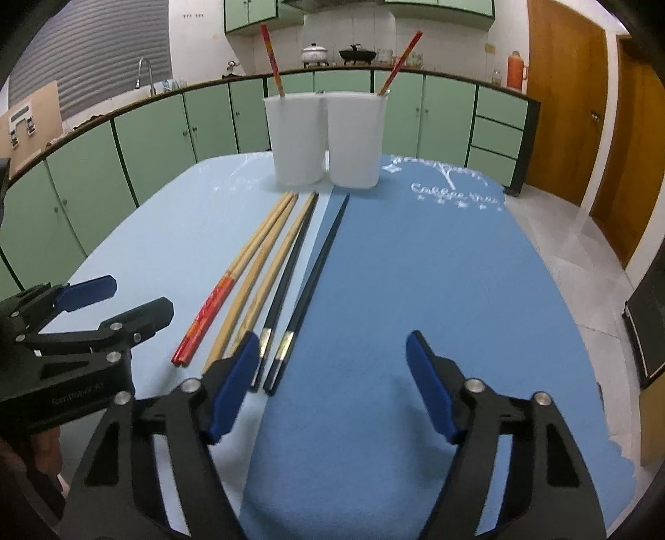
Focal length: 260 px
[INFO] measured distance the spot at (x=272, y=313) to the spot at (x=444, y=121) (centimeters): 185.0
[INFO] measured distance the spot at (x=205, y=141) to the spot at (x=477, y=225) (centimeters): 177.2
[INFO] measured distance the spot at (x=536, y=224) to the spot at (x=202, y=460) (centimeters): 185.1
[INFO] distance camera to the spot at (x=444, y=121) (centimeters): 143.0
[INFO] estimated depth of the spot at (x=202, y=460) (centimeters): 4.2
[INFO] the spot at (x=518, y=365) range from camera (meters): 0.132
